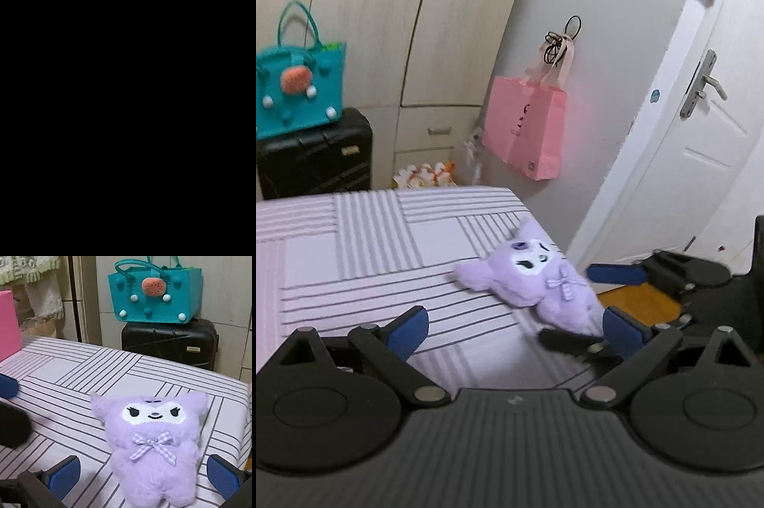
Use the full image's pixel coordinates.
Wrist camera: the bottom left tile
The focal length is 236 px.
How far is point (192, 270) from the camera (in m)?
0.689
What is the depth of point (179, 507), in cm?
14.8
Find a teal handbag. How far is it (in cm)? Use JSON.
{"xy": [156, 297], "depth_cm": 74.6}
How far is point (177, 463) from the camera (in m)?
0.145
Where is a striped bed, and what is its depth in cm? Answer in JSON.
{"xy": [52, 389], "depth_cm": 26.4}
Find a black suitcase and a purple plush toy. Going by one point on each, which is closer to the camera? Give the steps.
Black suitcase: at (172, 341), depth ~ 78.8 cm
Purple plush toy: at (156, 449), depth ~ 14.9 cm
Comparison: 14.9 < 78.8
Closer: purple plush toy
